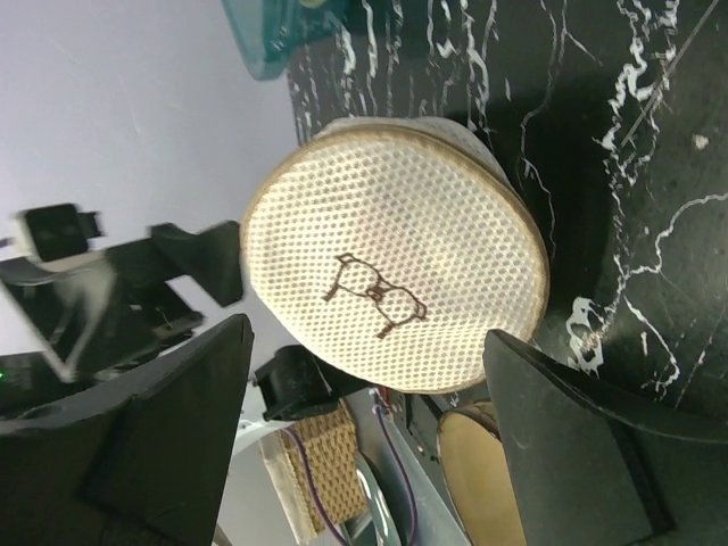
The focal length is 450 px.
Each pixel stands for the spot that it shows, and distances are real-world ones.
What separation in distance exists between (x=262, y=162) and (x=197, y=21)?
0.21 m

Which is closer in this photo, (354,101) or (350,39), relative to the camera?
(350,39)

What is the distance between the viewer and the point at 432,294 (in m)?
0.23

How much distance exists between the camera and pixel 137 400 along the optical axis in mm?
77

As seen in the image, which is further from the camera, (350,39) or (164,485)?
(350,39)

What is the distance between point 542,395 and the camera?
99mm

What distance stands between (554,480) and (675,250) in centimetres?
12.5

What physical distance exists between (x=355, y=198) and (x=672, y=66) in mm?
130

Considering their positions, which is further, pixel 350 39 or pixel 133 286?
pixel 350 39

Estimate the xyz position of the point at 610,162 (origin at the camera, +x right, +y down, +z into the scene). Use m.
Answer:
(0.102, -0.049, 0.187)

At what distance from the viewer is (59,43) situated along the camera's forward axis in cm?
54.4

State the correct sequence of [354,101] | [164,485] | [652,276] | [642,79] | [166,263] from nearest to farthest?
1. [164,485]
2. [642,79]
3. [652,276]
4. [166,263]
5. [354,101]

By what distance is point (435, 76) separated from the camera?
0.29 meters

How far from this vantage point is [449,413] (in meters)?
0.26

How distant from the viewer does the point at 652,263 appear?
0.598 ft

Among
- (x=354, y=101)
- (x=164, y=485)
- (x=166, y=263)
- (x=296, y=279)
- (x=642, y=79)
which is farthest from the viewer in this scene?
(x=354, y=101)

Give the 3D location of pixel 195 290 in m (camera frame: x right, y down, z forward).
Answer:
(-0.308, 0.023, 0.788)

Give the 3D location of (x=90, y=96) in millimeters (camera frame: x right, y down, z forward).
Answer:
(-367, -240, 582)

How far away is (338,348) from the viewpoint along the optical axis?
0.26 meters

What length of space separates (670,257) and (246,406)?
489 mm

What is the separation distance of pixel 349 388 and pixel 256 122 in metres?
0.42

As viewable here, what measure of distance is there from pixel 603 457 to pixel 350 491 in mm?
1014

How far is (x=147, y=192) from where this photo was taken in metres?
0.67
